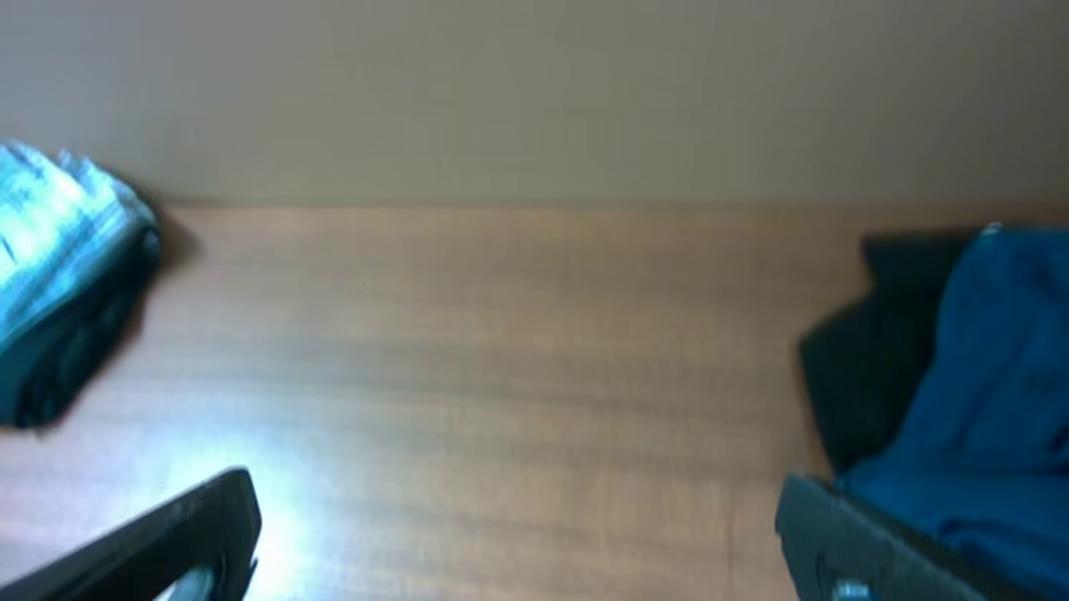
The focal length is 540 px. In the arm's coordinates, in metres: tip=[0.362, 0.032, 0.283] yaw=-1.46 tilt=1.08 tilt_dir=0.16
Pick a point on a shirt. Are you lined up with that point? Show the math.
Shirt: pixel (986, 384)
Spot straight below the gripper: below the picture
Gap right in the picture ~ 0.294 m
Gap up in the picture ~ 0.151 m
Picture right, in the arm's axes = (cos(yaw), sin(yaw)) = (cos(-1.46), sin(-1.46)) = (0.111, -0.994)
Picture up, in the arm's axes = (-sin(yaw), cos(yaw)) = (0.994, 0.111)
Move = gap right * picture right + gap up * picture up = 0.294 * (0.111, -0.994) + 0.151 * (0.994, 0.111) = (0.183, -0.275) m
Goal = tip + move = (0.362, 0.032) + (0.183, -0.275) = (0.545, -0.243) m
Distance to move = sqrt(0.183**2 + (-0.275)**2) = 0.330 m
Lined up (within 0.02 m)? 0.330 >= 0.02, so no
